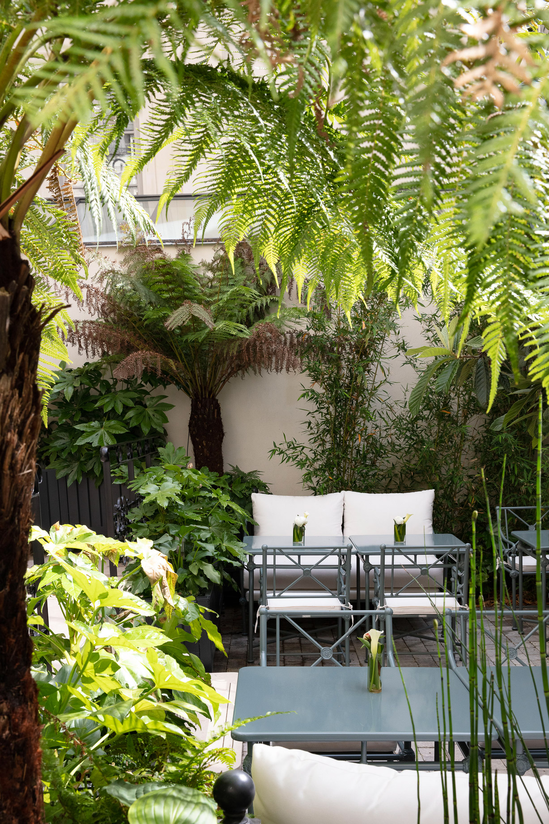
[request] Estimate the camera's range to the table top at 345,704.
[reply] 11.0 ft
